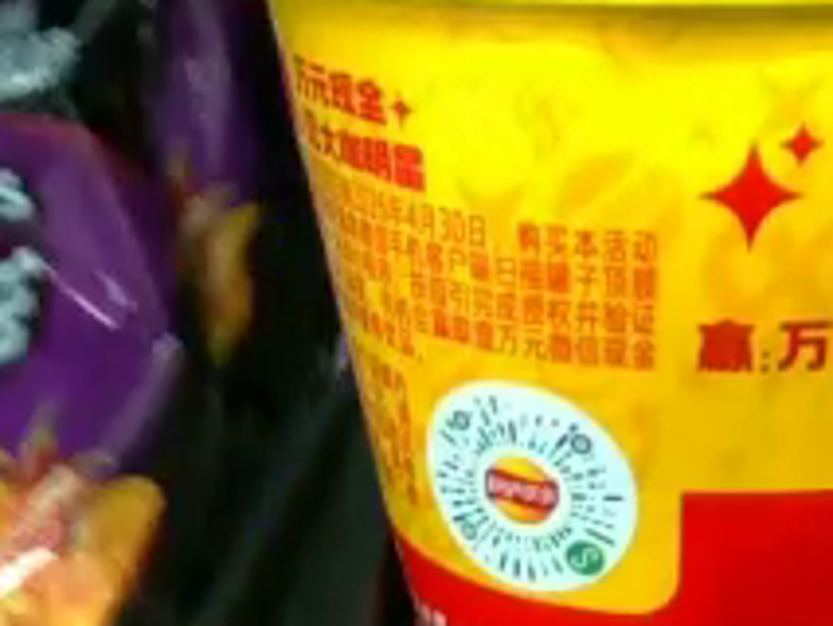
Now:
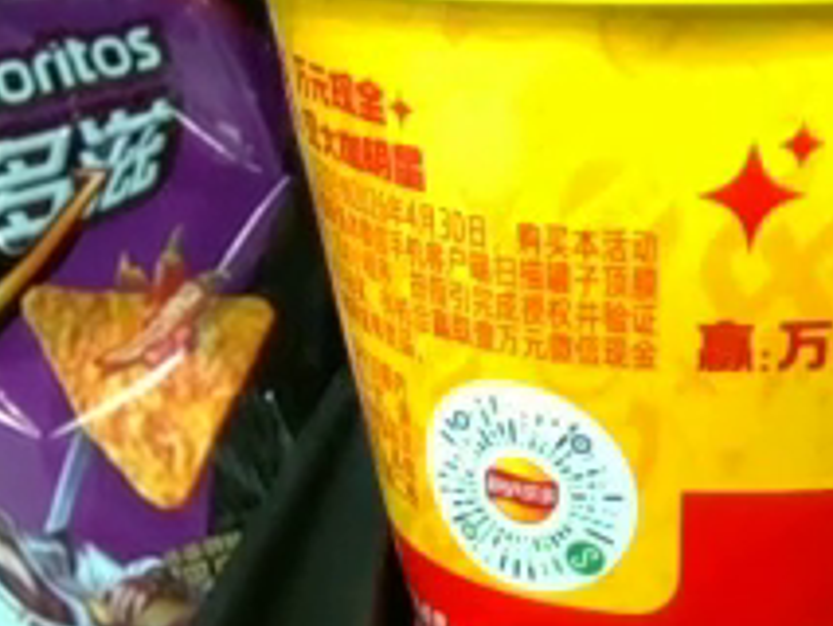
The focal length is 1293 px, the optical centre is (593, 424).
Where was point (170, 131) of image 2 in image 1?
[39, 288]
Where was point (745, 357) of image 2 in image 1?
moved
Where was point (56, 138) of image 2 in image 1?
out of view
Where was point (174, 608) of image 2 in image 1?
out of view
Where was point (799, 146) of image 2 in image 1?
moved
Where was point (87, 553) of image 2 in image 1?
out of view
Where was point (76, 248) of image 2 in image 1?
out of view
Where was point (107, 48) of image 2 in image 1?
out of view
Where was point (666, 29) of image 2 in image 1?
on the gripper
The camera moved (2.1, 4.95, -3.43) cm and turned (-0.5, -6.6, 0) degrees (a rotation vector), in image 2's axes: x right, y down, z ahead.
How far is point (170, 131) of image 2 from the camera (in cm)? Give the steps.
In image 1: (39, 288)
Lens distortion: small
Corrected for the turn = (39, 288) rotated by (0.5, 6.6, 0) degrees = (207, 282)
Shift in y = 282 - 131 = 151 px
Pixels from centre = 282 - 424 = -142 px
Depth = (focal length * move down - pixels from centre * move ahead) / shift = (1293 * 4.95 - (-142) * (-3.43)) / 151 = (6400.35 - 487.06) / 151 = 5913.29 / 151 = 39.2 cm
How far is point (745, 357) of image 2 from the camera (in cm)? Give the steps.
In image 1: it moved, so can't triangulate
Estimated depth: about 7.2 cm
